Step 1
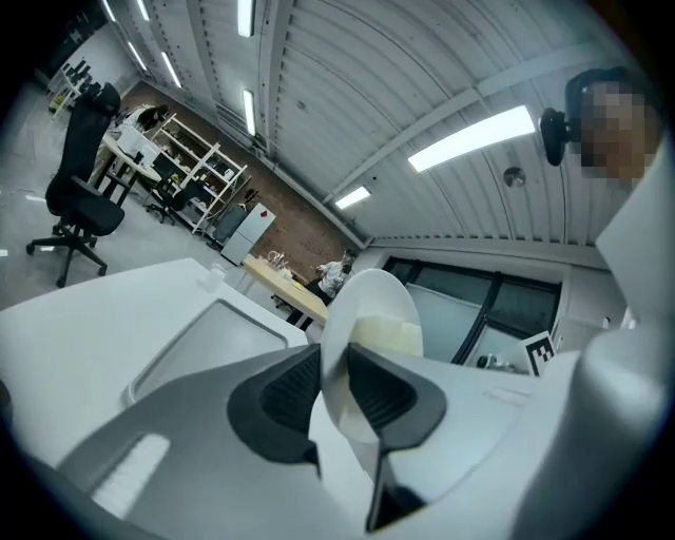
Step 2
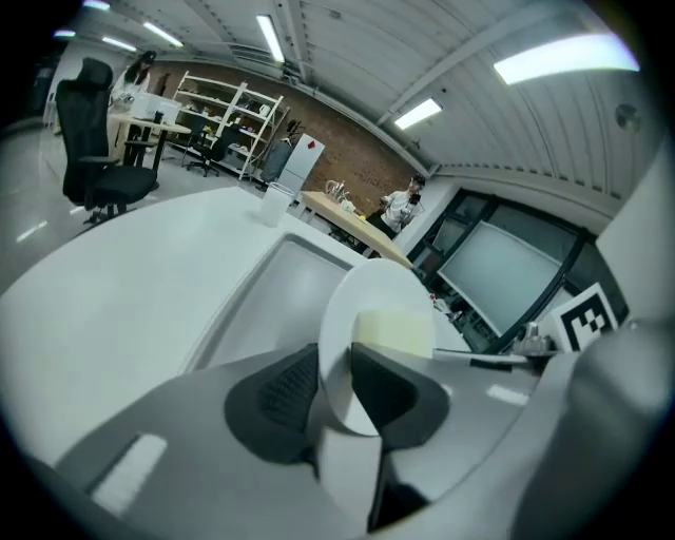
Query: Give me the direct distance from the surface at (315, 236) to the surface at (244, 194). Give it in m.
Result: about 0.22 metres
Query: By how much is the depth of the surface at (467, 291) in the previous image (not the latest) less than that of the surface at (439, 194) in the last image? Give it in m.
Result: 0.77 metres
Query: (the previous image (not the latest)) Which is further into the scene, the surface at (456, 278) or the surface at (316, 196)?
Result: the surface at (316, 196)
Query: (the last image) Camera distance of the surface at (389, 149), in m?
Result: about 3.11 metres
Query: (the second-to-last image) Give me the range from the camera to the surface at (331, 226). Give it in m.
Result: about 4.32 metres
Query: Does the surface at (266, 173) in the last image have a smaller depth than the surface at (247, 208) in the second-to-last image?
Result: yes
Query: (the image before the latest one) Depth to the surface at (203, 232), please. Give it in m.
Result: about 2.96 metres
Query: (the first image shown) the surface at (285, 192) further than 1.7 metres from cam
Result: yes
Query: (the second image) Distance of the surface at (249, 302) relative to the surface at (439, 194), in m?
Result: about 3.83 metres
